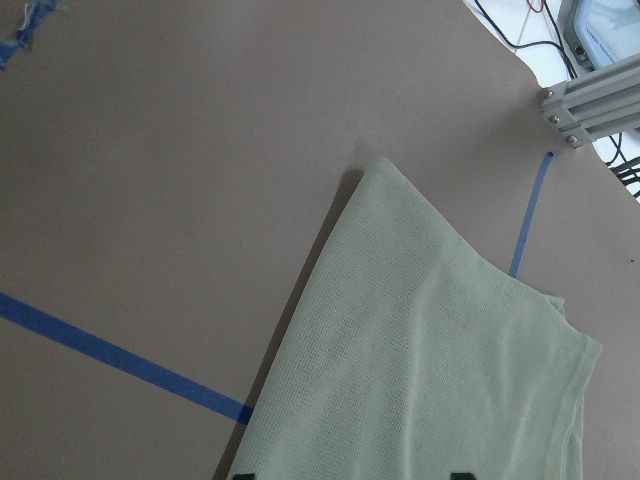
Work out how far the spot at <61, 115> is from the camera's viewpoint. I need it in cm. Digits only.
24.7
Work out how far the spot at <460, 252> is from the camera's viewpoint. I need it in cm. Digits only.
39.3
Work out how far the spot at <159, 311> is from the camera's viewpoint. I need it in cm. Digits only.
26.1
Work out how far the spot at <418, 253> is from the camera's viewpoint. I need it in cm. Digits only.
36.9
Work out how far the spot at <136, 215> is from the camera's viewpoint. I need it in cm. Digits only.
26.1
Work out how far the spot at <397, 103> is from the camera's viewpoint. I need it in cm. Digits only.
37.6
Estimate depth: the spot at <326, 158>. I need it in cm. Digits only.
33.3
